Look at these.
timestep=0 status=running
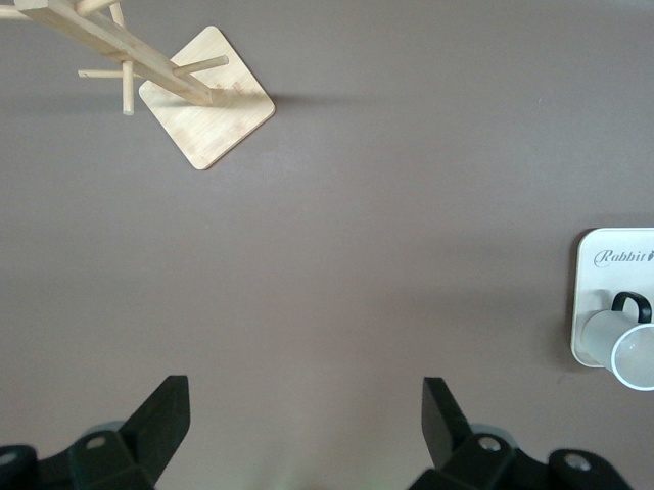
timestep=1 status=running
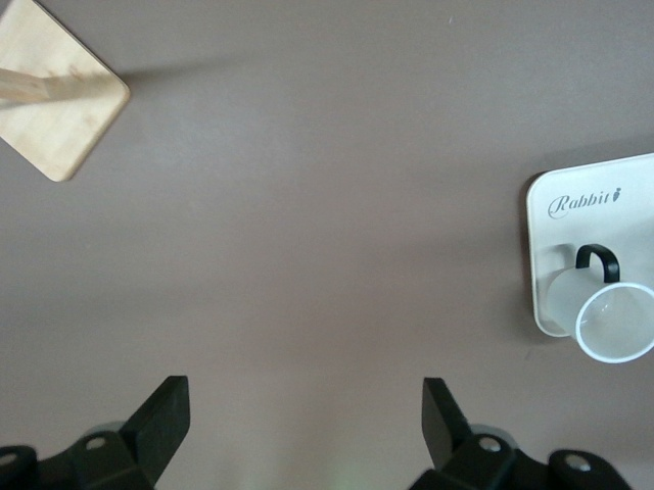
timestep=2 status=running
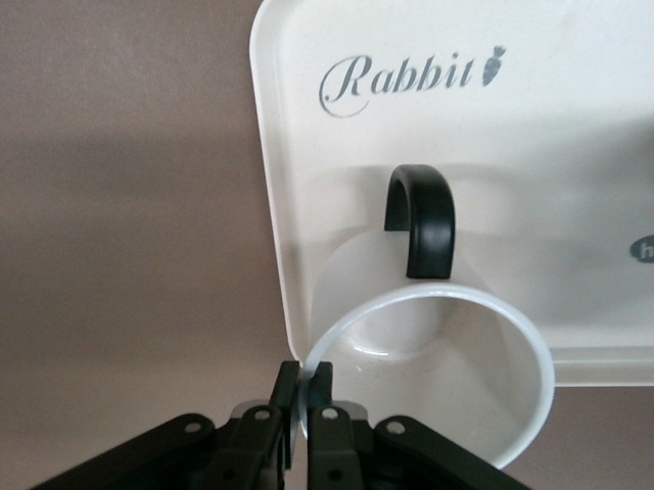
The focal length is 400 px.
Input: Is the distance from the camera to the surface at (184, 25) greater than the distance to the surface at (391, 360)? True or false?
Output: false
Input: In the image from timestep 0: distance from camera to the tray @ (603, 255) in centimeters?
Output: 60.3
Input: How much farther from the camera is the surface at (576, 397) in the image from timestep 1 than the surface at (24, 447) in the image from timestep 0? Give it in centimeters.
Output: 45.4
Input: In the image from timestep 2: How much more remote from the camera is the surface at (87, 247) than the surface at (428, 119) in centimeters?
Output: 4.5
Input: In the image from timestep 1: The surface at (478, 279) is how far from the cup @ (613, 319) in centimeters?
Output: 17.5
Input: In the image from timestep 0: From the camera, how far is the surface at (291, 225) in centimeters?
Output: 63.5
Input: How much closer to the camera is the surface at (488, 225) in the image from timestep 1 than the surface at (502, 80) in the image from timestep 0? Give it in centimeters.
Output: 7.6
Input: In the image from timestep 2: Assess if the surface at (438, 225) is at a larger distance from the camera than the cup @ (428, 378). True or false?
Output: false
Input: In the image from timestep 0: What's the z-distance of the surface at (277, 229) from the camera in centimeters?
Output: 63.8
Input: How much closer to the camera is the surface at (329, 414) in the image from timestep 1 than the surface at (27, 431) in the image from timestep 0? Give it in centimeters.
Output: 14.3
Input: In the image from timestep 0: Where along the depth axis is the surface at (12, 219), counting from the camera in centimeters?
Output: 67.1
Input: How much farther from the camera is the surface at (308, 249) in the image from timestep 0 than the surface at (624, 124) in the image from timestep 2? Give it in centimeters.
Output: 45.2
